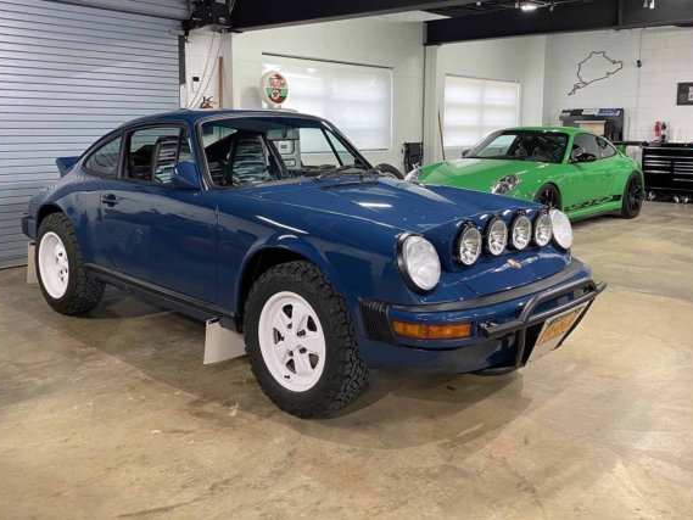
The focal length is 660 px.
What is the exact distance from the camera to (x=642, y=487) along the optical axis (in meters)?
2.17

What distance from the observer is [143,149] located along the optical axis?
3633 millimetres

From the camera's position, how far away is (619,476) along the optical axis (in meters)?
2.25

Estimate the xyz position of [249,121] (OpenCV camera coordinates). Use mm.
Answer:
(-502, -718, 3416)

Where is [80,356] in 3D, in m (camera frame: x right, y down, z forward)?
(-1.39, 0.51, 3.52)

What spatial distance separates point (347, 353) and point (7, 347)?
2205 mm

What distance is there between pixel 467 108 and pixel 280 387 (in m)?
10.4

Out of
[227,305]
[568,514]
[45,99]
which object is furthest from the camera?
[45,99]

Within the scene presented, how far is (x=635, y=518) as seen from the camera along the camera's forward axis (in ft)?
6.56

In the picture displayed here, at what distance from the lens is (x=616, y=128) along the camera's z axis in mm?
11888

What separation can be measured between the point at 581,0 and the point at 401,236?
7.78 meters

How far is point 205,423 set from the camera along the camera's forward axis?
2.72 meters

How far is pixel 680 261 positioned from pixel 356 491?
4.79 metres

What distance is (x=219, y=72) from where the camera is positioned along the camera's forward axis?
7.59 m

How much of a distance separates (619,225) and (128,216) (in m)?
6.41

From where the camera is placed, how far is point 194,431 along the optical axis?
2651mm

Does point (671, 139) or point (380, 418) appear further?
point (671, 139)

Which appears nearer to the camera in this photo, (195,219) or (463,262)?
(463,262)

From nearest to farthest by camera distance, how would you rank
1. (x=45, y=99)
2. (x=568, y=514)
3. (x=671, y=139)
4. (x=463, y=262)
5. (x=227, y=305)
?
(x=568, y=514) → (x=463, y=262) → (x=227, y=305) → (x=45, y=99) → (x=671, y=139)

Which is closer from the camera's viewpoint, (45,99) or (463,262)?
(463,262)

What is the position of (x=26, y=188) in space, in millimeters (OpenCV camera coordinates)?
(-2896, -651, 6087)

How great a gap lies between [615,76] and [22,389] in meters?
11.8

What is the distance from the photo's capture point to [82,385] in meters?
3.13
